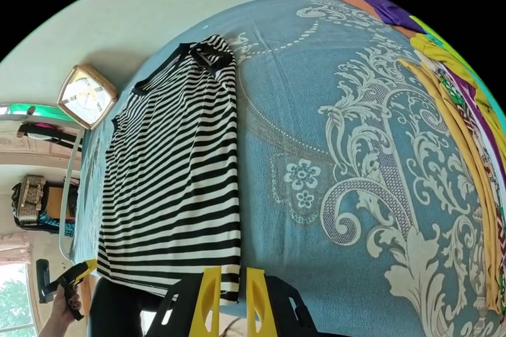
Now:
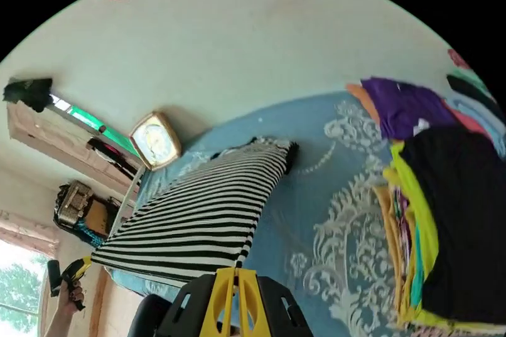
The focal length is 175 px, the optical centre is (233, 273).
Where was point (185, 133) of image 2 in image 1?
[119, 75]
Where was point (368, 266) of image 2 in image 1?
[441, 182]
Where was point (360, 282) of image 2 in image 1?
[435, 215]
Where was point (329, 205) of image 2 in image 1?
[336, 78]
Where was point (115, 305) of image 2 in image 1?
hidden
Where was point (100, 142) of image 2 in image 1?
[30, 124]
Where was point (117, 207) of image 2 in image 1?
[75, 185]
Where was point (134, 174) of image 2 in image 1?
[74, 141]
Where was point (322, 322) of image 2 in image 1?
[371, 306]
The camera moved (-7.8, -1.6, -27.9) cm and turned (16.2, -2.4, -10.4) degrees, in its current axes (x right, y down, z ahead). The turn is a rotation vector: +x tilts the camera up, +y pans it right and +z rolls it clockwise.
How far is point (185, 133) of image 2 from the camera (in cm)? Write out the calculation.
Same point in image 1: (119, 75)
Lens distortion: too large to triangulate
Depth by eye ≈ 115.6 cm
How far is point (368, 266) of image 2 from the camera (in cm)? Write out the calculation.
Same point in image 1: (441, 182)
Lens distortion: too large to triangulate
Depth by eye ≈ 38.9 cm
